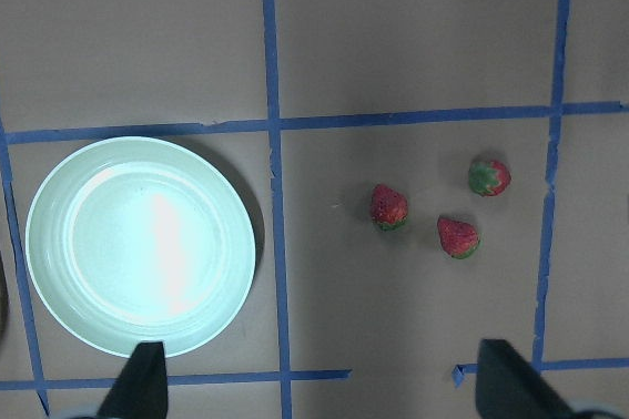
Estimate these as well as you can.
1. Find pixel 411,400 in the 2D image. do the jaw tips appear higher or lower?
higher
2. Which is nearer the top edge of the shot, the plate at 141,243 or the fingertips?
the plate at 141,243
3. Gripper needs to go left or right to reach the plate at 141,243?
left
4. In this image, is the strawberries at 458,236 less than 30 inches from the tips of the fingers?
yes
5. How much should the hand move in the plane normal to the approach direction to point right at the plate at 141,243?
left 14.4 centimetres; down 3.5 centimetres
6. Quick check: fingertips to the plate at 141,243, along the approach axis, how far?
29.7 centimetres
